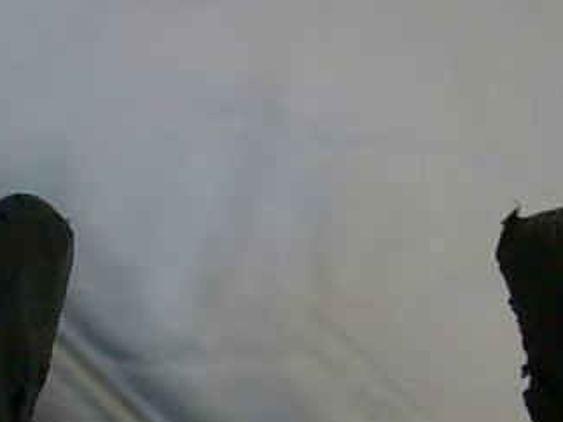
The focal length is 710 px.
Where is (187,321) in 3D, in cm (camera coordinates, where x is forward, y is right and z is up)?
(26.0, -3.5, -4.0)

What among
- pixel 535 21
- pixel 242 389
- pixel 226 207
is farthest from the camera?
pixel 535 21

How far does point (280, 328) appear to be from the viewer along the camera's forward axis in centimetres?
25.7

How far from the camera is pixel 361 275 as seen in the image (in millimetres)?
280

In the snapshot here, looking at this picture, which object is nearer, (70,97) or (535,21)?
(70,97)

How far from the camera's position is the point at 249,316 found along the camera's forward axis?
260mm

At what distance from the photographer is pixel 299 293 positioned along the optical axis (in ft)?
0.88

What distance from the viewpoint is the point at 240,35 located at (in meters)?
0.37

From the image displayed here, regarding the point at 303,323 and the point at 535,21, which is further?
the point at 535,21

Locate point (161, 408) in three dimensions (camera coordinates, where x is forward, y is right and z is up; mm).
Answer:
(255, -43, -70)

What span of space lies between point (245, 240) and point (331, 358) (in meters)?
0.06

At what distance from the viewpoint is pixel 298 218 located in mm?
301

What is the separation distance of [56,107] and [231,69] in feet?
0.29

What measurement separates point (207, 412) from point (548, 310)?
0.17 m

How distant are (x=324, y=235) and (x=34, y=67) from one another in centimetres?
17.4

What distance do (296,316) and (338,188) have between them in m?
0.07

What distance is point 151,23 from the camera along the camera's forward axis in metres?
0.37

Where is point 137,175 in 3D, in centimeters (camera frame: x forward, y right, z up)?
(31.2, -6.4, 1.5)

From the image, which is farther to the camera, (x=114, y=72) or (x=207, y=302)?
(x=114, y=72)

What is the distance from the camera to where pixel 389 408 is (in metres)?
0.24

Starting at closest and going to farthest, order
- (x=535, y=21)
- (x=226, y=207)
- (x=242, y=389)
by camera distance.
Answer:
(x=242, y=389), (x=226, y=207), (x=535, y=21)

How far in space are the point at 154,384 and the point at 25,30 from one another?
212 millimetres

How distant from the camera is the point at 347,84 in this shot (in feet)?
1.18
